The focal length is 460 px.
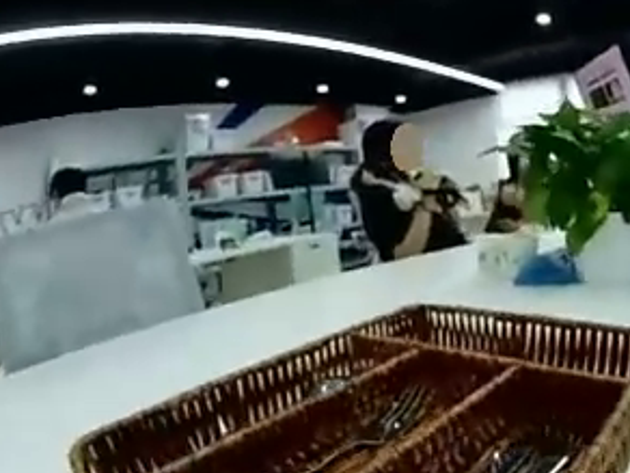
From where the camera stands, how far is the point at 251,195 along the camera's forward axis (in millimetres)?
4140

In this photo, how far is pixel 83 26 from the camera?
286.9 centimetres

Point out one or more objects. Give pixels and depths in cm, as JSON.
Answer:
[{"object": "potted plant", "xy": [613, 173], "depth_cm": 55.4}, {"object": "brown wicker tray", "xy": [609, 437], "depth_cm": 15.6}]

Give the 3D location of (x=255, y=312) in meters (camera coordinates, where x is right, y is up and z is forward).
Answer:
(-0.109, -0.133, 0.816)

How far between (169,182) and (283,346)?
4105mm

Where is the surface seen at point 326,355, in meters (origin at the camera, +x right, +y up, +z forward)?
(0.009, -0.098, 0.372)

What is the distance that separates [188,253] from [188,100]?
3980 millimetres

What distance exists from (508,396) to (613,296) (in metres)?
0.442

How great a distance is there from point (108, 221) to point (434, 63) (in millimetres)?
4384

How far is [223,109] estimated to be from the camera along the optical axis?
4844mm

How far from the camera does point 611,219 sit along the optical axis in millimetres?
592

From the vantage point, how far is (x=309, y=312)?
29.03 inches

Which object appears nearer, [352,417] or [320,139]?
[352,417]

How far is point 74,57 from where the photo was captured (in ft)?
11.218

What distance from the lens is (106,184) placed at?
405.0 cm

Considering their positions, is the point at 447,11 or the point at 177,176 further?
the point at 177,176

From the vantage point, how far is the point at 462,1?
10.927 ft

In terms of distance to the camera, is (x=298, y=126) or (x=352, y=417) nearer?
(x=352, y=417)
